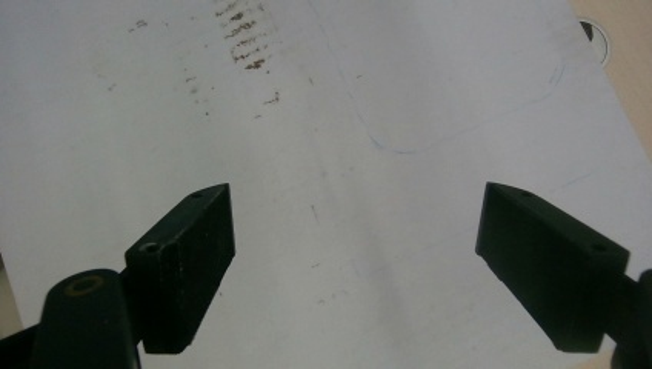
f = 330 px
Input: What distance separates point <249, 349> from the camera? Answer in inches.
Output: 9.7 in.
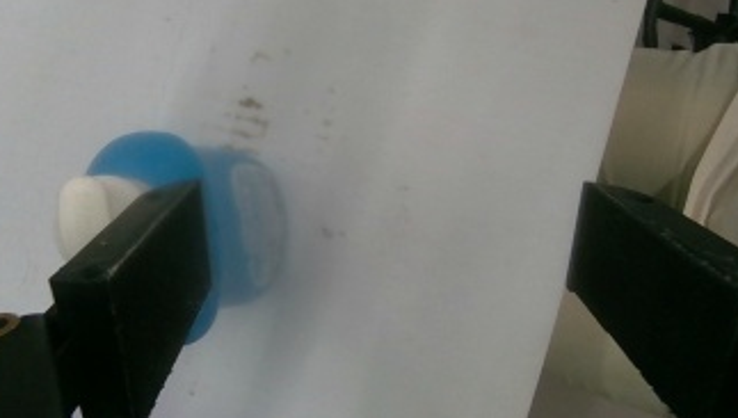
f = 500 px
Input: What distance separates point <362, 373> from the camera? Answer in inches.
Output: 13.2 in.
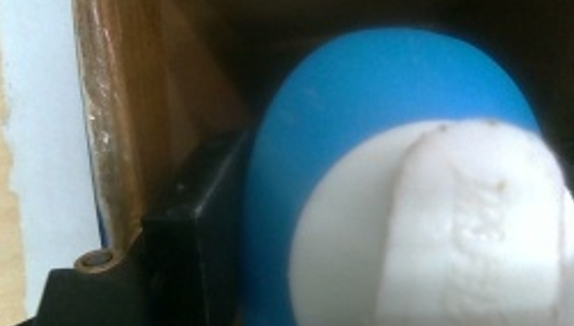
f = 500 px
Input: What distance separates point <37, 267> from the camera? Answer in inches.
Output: 10.3 in.
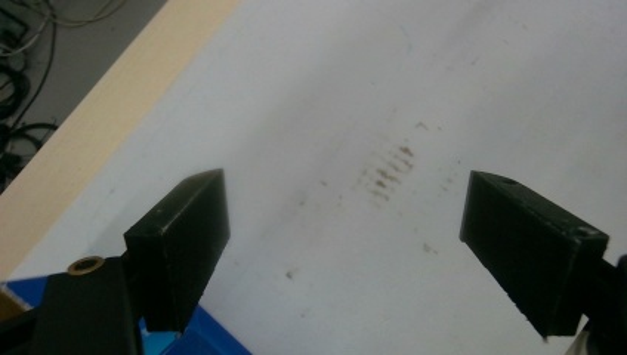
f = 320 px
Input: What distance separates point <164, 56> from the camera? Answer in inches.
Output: 15.6 in.
